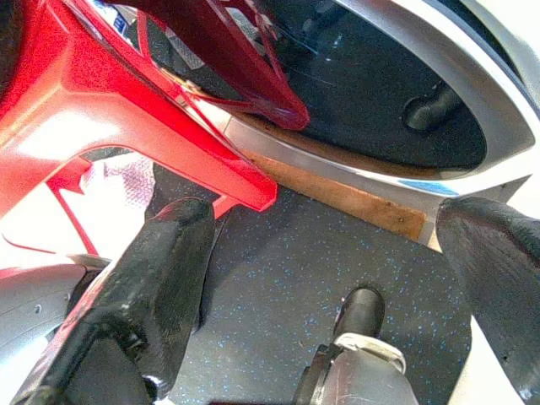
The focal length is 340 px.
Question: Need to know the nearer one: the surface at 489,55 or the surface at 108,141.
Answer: The surface at 489,55.

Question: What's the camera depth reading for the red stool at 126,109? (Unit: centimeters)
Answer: Approx. 30.1cm.

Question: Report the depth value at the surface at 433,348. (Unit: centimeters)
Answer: Approx. 57.3cm.

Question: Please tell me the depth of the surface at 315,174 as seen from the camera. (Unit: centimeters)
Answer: Approx. 71.0cm.

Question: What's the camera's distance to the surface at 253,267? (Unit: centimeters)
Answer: Approx. 64.8cm.

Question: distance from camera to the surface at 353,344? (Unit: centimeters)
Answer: Approx. 28.9cm.

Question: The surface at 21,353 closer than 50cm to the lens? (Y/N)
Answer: Y.

